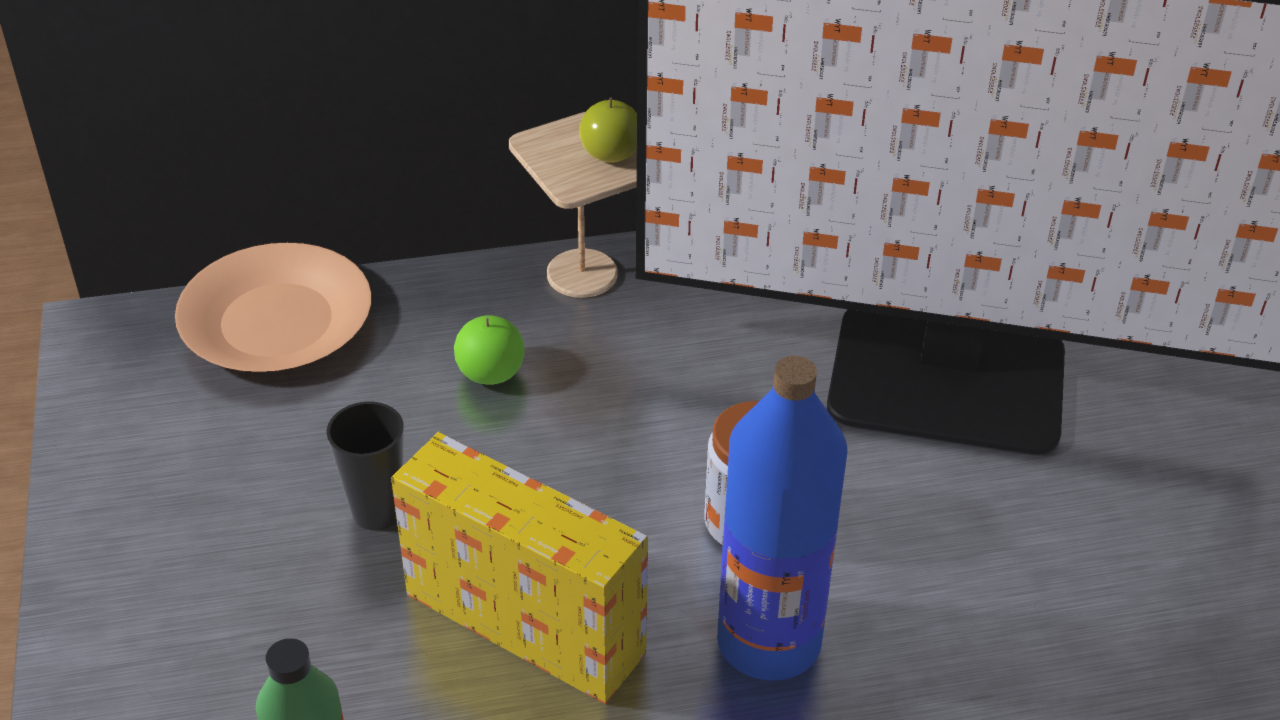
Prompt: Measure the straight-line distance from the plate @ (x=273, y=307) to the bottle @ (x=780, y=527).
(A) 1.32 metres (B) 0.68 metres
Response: B

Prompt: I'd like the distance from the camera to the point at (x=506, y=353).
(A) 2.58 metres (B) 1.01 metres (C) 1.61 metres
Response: C

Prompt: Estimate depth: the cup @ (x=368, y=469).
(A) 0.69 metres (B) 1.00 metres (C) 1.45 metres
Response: C

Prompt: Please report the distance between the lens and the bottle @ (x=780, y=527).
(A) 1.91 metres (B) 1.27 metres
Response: B

